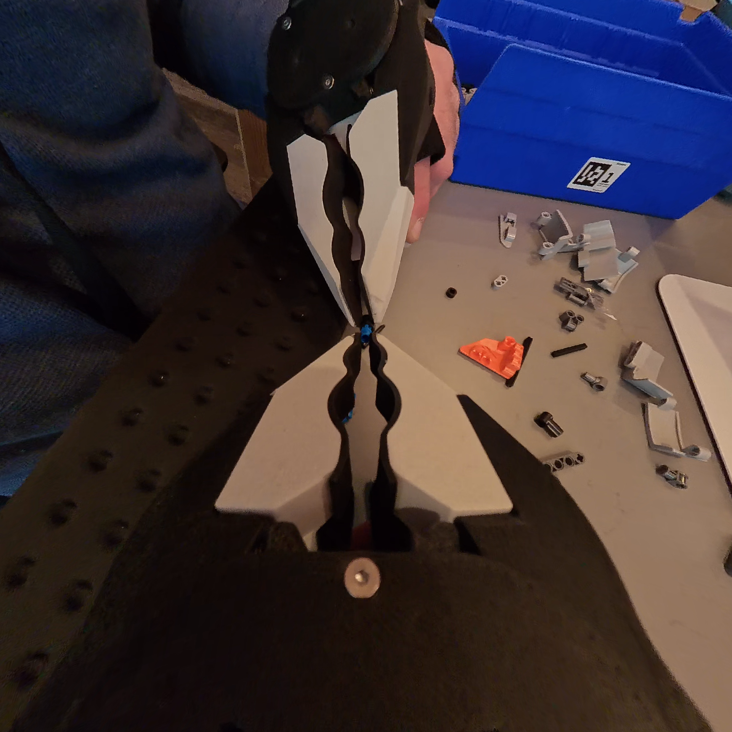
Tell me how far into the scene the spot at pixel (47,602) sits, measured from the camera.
Approx. 11.3 cm
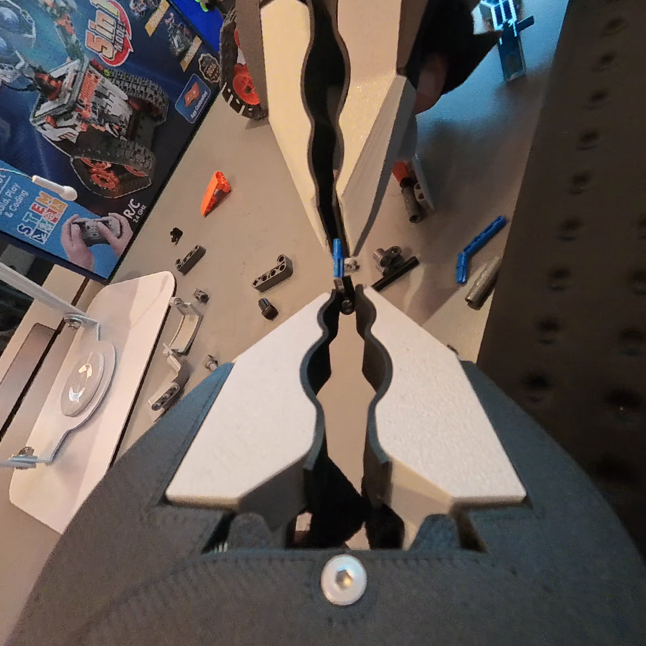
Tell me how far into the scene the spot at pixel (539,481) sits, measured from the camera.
Approx. 6.2 cm
